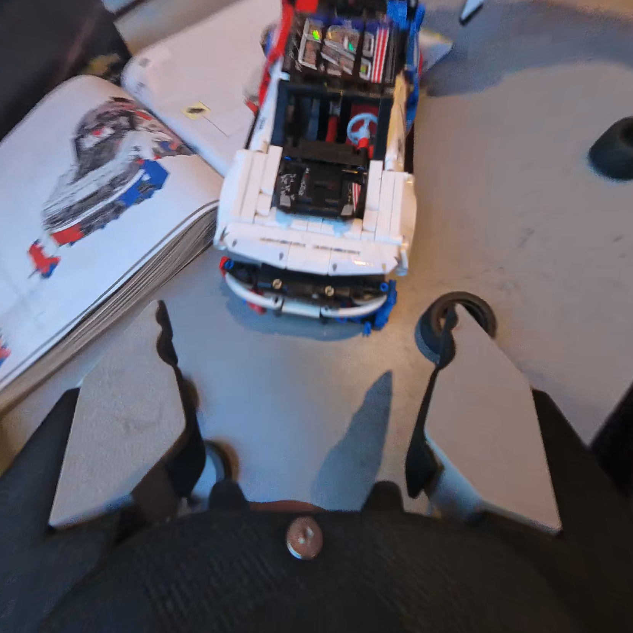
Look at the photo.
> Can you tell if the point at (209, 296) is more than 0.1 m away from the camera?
yes
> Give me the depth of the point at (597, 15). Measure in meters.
It's 0.319 m away.
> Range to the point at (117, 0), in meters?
Somewhere near 0.351 m.
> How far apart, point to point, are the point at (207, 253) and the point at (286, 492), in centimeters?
I get 18.5 cm.
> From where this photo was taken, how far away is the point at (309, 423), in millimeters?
It's about 204 mm away.
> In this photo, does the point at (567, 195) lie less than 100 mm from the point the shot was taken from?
no
